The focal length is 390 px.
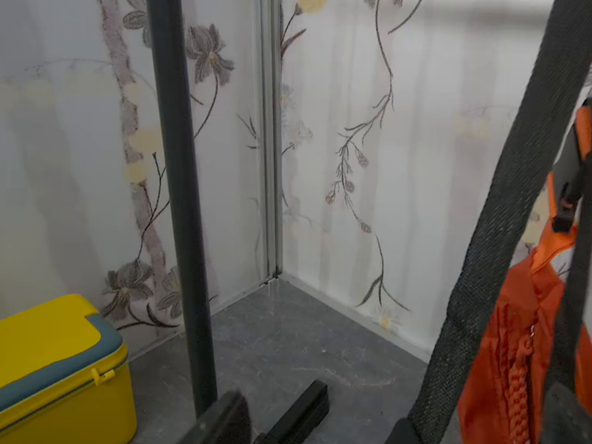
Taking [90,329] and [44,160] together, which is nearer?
[90,329]

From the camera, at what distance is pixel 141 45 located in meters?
0.68

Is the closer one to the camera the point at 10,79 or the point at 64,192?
the point at 10,79

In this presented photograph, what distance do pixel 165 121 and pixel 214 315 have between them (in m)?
0.60

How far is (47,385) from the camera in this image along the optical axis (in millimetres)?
526

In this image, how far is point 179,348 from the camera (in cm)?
79.0

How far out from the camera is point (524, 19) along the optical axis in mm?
469

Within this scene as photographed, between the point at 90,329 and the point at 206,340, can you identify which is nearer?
the point at 206,340

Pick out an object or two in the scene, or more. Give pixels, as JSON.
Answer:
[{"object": "strap", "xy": [512, 214]}]

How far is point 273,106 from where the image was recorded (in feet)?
2.78

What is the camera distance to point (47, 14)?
0.59 metres

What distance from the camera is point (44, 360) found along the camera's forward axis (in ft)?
1.80

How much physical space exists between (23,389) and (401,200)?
549 mm

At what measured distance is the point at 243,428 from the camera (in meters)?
0.10

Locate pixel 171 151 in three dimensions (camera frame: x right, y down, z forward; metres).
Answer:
(-0.089, -0.051, 0.325)

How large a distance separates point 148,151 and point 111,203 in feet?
0.32

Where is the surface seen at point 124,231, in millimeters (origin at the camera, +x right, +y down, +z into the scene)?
(-279, 10, 766)

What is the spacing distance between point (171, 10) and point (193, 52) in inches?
18.77
